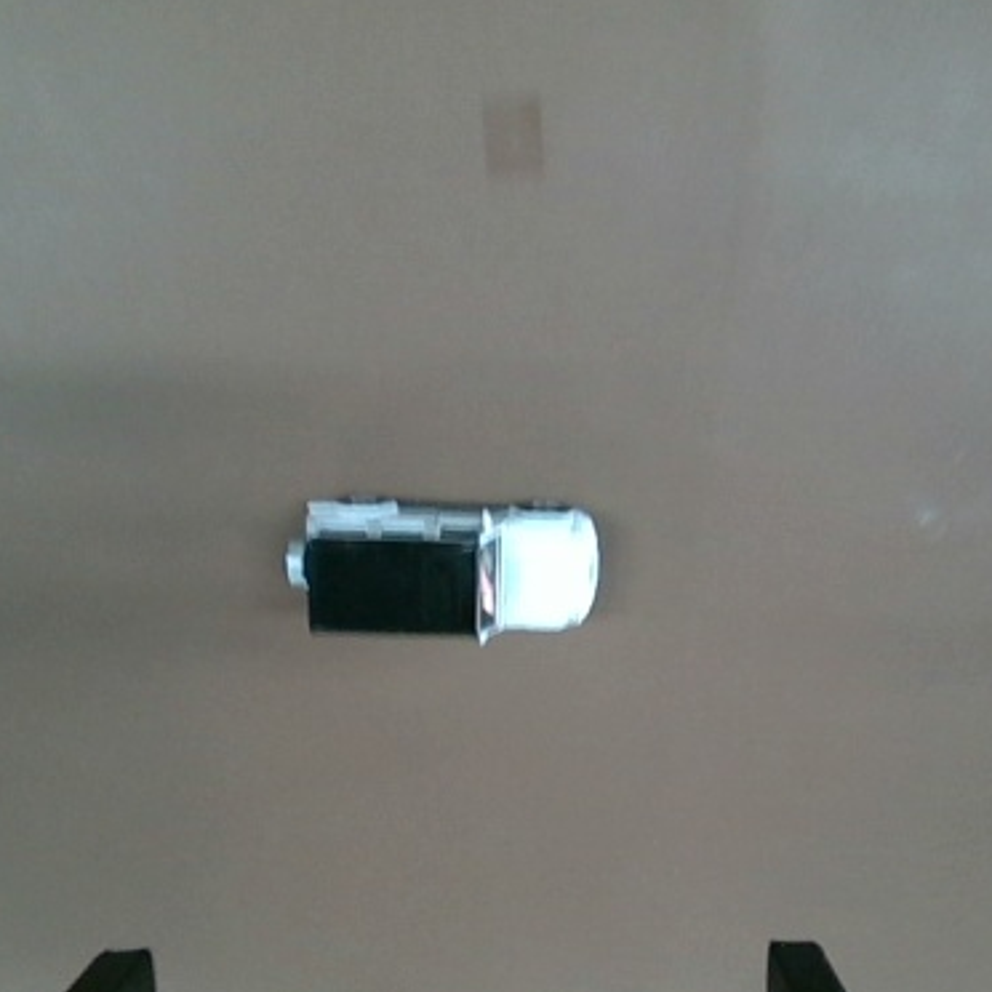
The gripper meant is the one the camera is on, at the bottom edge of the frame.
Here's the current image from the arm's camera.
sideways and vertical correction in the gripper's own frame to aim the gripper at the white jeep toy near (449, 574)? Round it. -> Left by 2cm / up by 4cm.
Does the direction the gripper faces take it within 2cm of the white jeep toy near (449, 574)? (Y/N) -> N
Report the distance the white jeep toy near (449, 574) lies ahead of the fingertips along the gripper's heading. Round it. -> Roughly 27cm.
